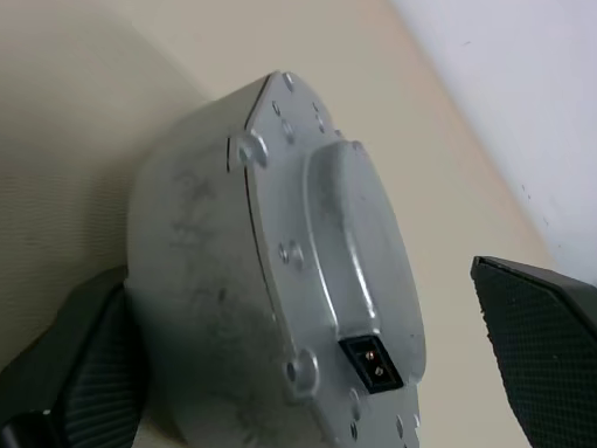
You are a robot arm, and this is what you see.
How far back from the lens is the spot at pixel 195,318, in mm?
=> 72
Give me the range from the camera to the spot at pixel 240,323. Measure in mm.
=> 68
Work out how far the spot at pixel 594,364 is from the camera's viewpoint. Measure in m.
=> 0.065
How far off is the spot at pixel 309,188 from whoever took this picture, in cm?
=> 8.5
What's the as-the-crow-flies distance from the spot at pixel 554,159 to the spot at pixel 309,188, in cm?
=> 53.8
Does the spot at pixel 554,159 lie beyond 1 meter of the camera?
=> no
